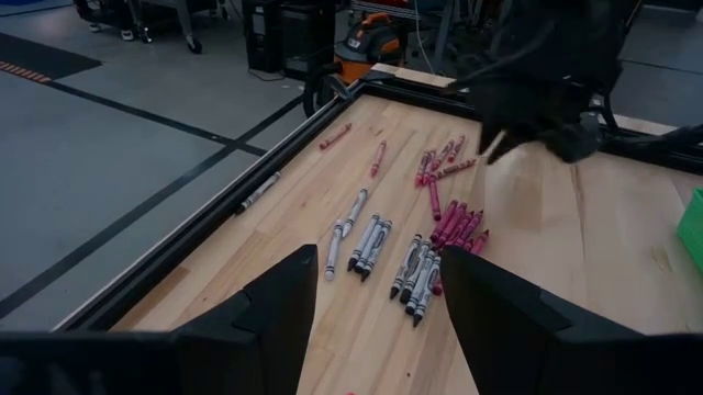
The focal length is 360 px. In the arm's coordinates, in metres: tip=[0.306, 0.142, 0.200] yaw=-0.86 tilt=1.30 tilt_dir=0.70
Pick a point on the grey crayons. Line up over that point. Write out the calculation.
Grey crayons: pixel (370, 241)
Going straight down, the gripper lands: below the picture
Offset right in the picture ≈ 0.016 m
Offset up in the picture ≈ 0.212 m
Picture right, in the arm's axes = (cos(yaw), sin(yaw)) = (cos(-0.86), sin(-0.86)) = (0.652, -0.758)
Picture up, in the arm's axes = (-sin(yaw), cos(yaw)) = (0.758, 0.652)
Move = offset right * picture right + offset up * picture up = 0.016 * (0.652, -0.758) + 0.212 * (0.758, 0.652) = (0.171, 0.126) m
New position = tip + move = (0.306, 0.142) + (0.171, 0.126) = (0.477, 0.268) m
Distance to move = sqrt(0.171^2 + 0.126^2) = 0.212 m
Lined up before moving (within 0.02 m)? 0.212 >= 0.02, so no
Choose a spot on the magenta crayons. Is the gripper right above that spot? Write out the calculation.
Magenta crayons: pixel (454, 222)
Going straight down, the gripper lands: below the picture
Offset right in the picture ≈ 0.115 m
Offset up in the picture ≈ 0.249 m
Picture right, in the arm's axes = (cos(yaw), sin(yaw)) = (cos(-0.86), sin(-0.86)) = (0.652, -0.758)
Picture up, in the arm's axes = (-sin(yaw), cos(yaw)) = (0.758, 0.652)
Move = offset right * picture right + offset up * picture up = 0.115 * (0.652, -0.758) + 0.249 * (0.758, 0.652) = (0.264, 0.075) m
New position = tip + move = (0.306, 0.142) + (0.264, 0.075) = (0.570, 0.217) m
Distance to move = sqrt(0.264^2 + 0.075^2) = 0.274 m
Lined up (within 0.02 m)? 0.274 >= 0.02, so no
